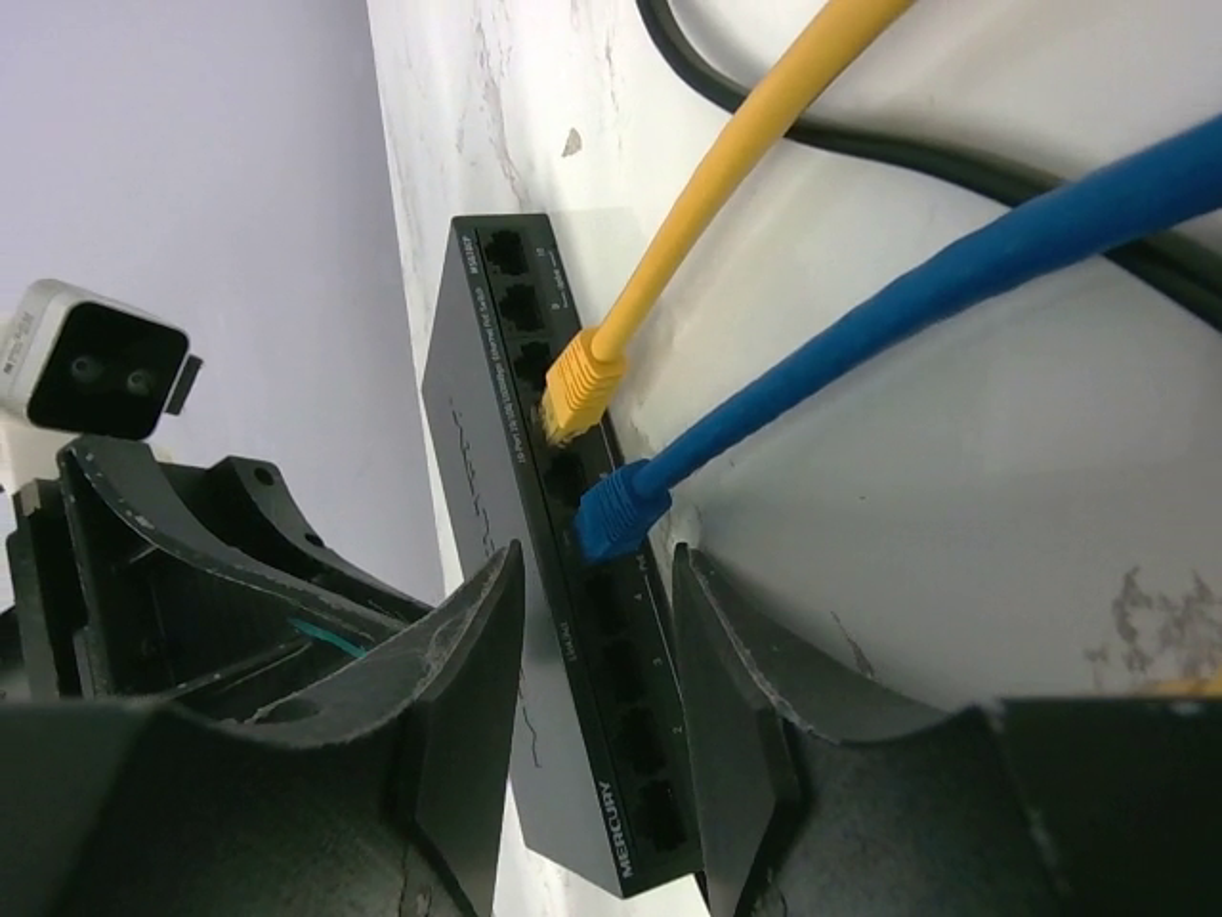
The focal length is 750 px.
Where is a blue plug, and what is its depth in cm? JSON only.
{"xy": [615, 512], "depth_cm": 14.1}
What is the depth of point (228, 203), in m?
0.443
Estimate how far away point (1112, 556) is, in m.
0.070
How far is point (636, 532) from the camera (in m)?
0.143
